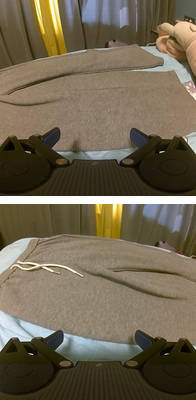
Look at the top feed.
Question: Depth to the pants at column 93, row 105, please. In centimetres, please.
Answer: 27.2 cm

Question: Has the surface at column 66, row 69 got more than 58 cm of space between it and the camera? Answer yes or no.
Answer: no

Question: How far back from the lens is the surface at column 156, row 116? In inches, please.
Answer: 9.4 in

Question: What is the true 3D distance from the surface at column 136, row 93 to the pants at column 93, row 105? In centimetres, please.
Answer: 11.9 cm

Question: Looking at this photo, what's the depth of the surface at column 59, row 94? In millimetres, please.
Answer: 296 mm

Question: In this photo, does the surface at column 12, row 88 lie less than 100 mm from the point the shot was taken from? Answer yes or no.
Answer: no

